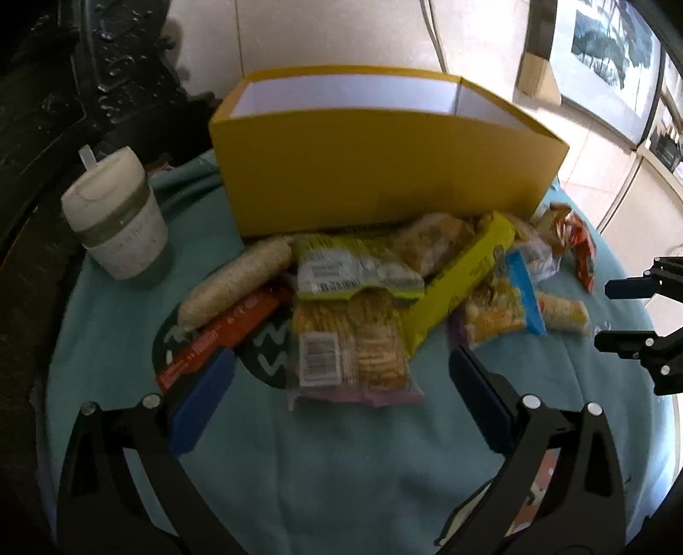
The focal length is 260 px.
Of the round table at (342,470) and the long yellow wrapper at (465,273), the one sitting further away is the long yellow wrapper.
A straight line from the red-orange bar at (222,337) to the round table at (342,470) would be 11.6 cm long.
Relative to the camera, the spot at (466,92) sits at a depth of 29.7 cm.
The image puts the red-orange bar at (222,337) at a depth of 16.3 cm.
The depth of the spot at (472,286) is 16.9 cm.
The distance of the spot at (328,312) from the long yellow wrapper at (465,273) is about 9.8 cm.
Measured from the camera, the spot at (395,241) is 20.3 cm away.
